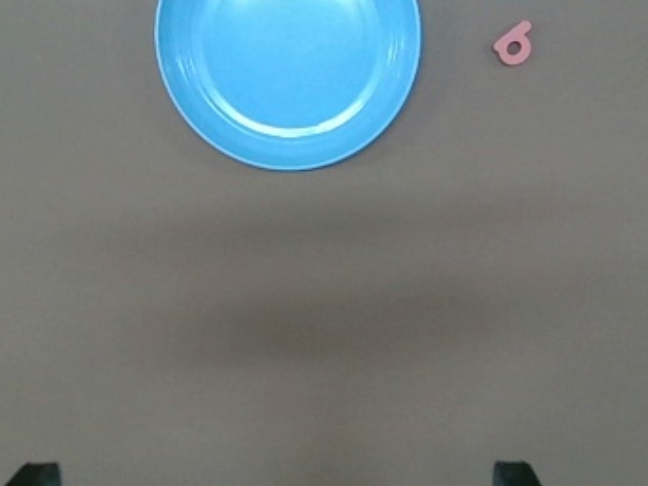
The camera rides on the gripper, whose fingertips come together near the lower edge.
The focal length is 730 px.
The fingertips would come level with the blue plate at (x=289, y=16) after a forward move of 40.8 cm.
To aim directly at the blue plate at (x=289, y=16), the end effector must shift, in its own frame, up.
